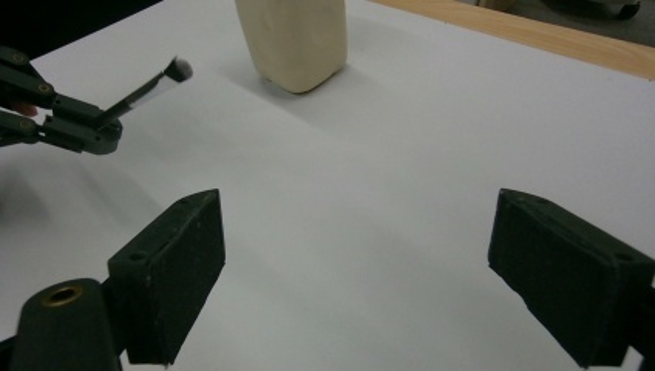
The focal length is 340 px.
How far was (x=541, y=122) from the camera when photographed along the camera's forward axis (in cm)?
27.8

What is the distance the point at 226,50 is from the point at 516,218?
1.312ft

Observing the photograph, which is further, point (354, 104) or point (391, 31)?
point (391, 31)

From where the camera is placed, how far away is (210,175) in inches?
11.04

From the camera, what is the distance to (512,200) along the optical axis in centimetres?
9.1

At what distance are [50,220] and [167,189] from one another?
95 millimetres

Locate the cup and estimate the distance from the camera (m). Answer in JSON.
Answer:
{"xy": [294, 42], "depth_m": 0.284}

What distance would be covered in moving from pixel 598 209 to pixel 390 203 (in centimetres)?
13.9

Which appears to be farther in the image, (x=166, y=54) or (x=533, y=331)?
(x=166, y=54)

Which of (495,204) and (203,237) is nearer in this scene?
(203,237)

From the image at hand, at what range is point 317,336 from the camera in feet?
0.634

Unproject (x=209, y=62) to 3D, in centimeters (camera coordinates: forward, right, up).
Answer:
(39.3, -13.7, 14.6)

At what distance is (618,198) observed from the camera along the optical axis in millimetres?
227

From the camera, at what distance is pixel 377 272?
0.699 ft

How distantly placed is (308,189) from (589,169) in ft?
0.684

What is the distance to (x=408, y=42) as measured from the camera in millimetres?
373

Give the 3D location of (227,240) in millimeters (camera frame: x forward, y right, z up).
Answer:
(240, -70, -39)

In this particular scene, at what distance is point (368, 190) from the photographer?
25.4 centimetres
